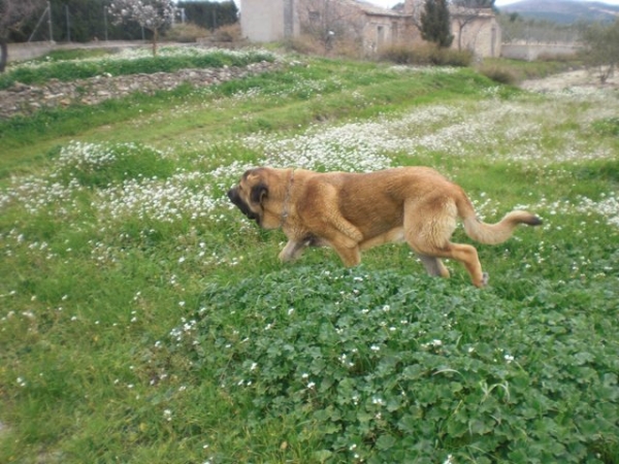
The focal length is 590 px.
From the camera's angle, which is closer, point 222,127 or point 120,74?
point 222,127

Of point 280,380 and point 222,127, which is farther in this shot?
point 222,127

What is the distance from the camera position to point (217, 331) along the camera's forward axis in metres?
5.27

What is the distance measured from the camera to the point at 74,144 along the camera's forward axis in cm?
1252

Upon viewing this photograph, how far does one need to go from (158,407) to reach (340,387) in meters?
1.51

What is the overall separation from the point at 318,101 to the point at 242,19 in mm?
22873

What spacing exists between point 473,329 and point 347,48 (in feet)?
108

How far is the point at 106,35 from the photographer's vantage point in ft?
112

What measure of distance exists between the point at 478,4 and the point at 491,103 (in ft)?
110

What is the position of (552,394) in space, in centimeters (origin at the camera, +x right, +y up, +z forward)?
(158, -106, 386)

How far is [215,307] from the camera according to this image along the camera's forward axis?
18.5 ft

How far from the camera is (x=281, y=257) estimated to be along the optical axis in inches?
267

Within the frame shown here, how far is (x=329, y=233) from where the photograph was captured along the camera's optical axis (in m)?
6.24

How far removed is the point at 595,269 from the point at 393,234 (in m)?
2.25

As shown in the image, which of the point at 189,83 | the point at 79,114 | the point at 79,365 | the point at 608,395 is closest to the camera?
the point at 608,395

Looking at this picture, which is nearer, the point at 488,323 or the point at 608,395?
the point at 608,395

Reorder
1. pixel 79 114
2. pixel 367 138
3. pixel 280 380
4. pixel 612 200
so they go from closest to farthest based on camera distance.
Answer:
pixel 280 380, pixel 612 200, pixel 367 138, pixel 79 114

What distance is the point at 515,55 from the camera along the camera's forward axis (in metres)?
53.8

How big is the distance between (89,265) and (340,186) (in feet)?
10.8

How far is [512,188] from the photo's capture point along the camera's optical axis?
9.81 meters

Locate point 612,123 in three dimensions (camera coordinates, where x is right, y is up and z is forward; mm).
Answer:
(8003, 2877, 15664)

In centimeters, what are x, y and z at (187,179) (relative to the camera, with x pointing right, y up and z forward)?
(-203, 86, 984)

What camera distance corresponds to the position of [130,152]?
35.9ft
